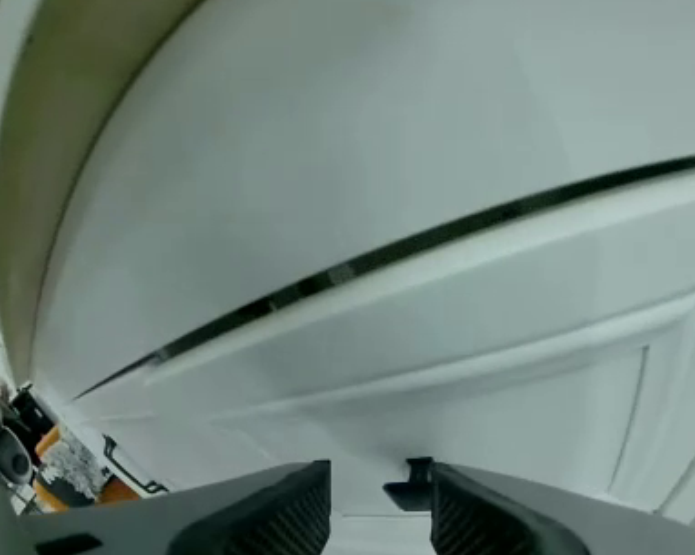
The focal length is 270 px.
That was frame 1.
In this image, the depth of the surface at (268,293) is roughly 83 mm.
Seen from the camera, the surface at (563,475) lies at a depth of 89 mm.
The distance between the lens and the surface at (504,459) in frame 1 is 94 mm.
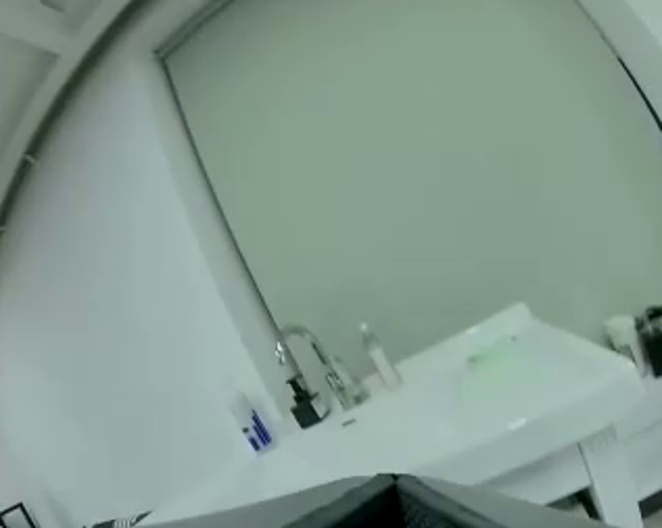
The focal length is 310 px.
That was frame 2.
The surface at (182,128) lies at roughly 1311 mm from the camera.
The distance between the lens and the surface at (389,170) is 994 mm.
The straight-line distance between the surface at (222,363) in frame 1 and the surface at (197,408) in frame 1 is 58 mm.
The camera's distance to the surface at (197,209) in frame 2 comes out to 1136 mm.
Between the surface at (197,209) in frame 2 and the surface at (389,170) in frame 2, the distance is 677 mm.
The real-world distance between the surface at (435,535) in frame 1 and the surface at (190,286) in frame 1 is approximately 134 mm.
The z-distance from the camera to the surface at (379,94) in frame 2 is 1015 mm.
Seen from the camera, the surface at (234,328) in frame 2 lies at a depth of 974 mm.
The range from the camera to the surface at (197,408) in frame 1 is 135 mm.
